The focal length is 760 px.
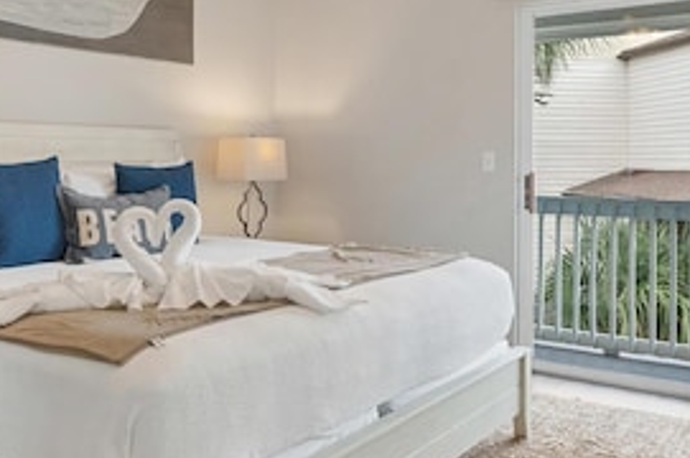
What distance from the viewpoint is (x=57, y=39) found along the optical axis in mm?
3641

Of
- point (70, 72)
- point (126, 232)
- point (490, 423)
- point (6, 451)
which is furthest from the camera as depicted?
point (70, 72)

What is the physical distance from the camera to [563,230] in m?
4.49

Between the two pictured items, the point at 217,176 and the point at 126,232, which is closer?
the point at 126,232

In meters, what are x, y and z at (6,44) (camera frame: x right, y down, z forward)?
(-1.55, -0.85, 3.45)

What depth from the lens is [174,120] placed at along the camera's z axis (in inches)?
169

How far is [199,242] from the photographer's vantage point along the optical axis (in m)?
3.81

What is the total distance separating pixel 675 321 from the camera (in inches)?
165

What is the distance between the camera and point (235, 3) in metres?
4.63

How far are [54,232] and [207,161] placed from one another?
1.53m

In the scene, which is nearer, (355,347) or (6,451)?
(6,451)

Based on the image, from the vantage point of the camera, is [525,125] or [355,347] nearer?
[355,347]

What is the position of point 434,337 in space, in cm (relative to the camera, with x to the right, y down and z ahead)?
(29, 34, 250)

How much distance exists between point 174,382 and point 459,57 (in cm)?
310

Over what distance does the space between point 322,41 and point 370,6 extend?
0.41m

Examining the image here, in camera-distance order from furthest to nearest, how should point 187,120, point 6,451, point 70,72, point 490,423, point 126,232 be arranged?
point 187,120 > point 70,72 > point 490,423 > point 126,232 > point 6,451

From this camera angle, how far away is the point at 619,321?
439 centimetres

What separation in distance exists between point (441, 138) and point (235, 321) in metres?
2.68

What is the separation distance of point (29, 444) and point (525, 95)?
124 inches

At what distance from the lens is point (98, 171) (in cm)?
358

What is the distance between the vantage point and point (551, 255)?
4549 millimetres

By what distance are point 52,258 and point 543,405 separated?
7.43ft

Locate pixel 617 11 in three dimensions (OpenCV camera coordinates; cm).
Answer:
(143, -115, 392)
